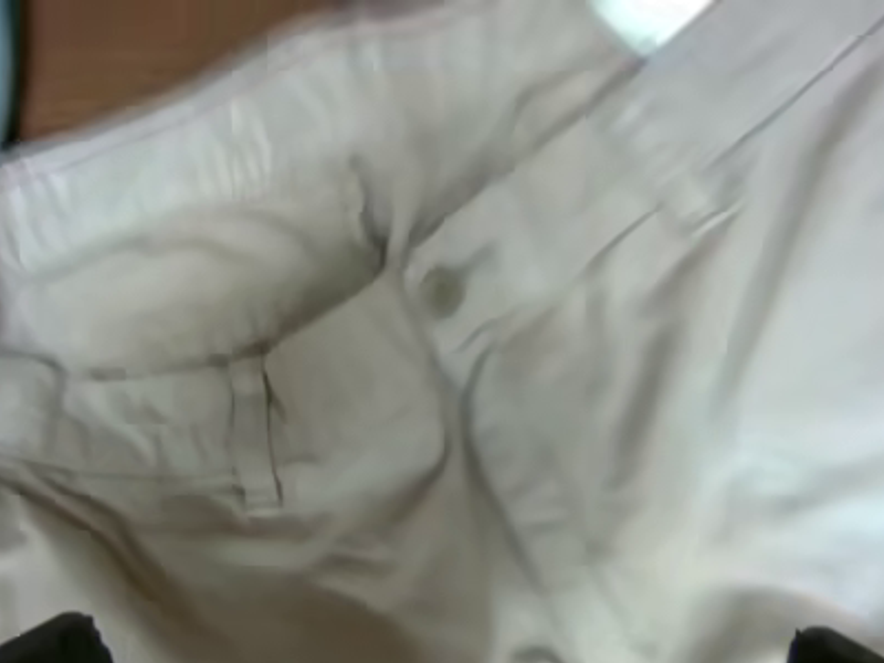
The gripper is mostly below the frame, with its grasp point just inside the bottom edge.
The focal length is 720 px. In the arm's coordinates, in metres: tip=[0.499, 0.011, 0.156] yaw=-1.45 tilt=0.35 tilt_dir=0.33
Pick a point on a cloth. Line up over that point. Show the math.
Cloth: pixel (496, 365)
Where the gripper would land: (478, 440)
Offset right in the picture ≈ 0.006 m
Offset up in the picture ≈ 0.027 m
Picture right, in the arm's axes = (cos(yaw), sin(yaw)) = (cos(-1.45), sin(-1.45)) = (0.121, -0.993)
Picture up, in the arm's axes = (-sin(yaw), cos(yaw)) = (0.993, 0.121)
Move = offset right × picture right + offset up × picture up = 0.006 × (0.121, -0.993) + 0.027 × (0.993, 0.121) = (0.028, -0.003) m
Goal = tip + move = (0.499, 0.011) + (0.028, -0.003) = (0.527, 0.008) m
Distance to move = √(0.028² + (-0.003)²) = 0.028 m
Already lined up (within 0.02 m)? 0.028 ≥ 0.02, so no
